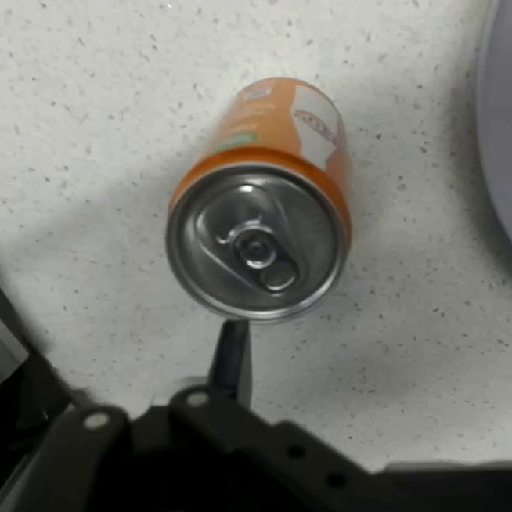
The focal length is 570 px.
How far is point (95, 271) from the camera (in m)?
0.297
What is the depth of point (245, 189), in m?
0.159
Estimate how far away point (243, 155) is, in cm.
15.7
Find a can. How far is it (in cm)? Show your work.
Pixel: (258, 218)
Edge pixels: (171, 199), (346, 199)
Size in the image = 346 - 171 = 175 px
Real size ≈ 5.0 cm
Distance from the camera = focal length * real size / size in the image = 570 * 5.0 / 175 = 16.3 cm
